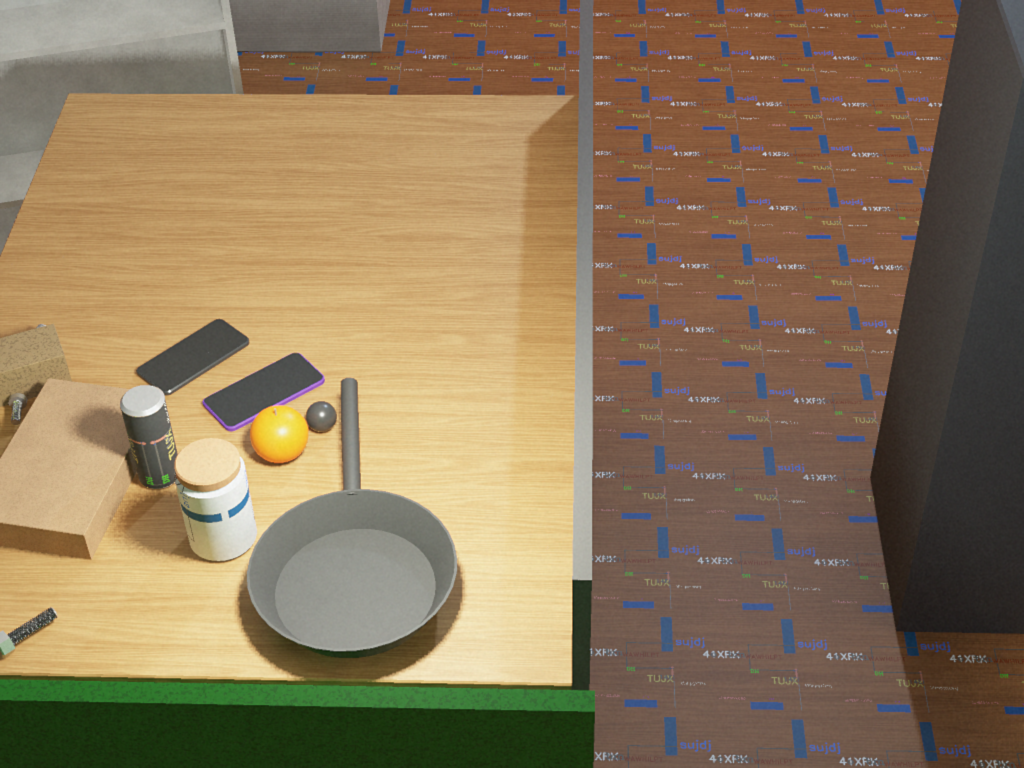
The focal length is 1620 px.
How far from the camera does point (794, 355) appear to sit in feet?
10.422

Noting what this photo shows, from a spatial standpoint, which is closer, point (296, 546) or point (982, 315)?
point (296, 546)

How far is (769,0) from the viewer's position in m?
4.148

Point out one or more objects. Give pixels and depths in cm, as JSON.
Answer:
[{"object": "bolt", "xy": [25, 631], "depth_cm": 183.1}, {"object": "pan", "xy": [352, 562], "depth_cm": 191.1}]

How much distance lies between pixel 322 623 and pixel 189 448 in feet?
0.830

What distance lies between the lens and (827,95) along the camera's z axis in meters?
3.830

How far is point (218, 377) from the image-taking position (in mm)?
2153

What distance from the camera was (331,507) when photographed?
1938mm

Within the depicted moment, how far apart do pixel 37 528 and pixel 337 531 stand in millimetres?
350

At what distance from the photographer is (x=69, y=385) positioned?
2.082m

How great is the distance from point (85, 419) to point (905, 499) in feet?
4.300

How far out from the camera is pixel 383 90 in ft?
12.740

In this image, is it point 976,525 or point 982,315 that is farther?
point 976,525

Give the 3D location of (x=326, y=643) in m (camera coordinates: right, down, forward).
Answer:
(-0.208, 0.292, 1.825)

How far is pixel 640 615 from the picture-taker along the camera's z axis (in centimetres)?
271.9

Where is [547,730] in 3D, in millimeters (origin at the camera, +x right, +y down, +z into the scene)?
(28, 276, 1295)

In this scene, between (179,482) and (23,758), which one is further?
(179,482)

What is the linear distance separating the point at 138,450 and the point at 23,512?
15.1cm
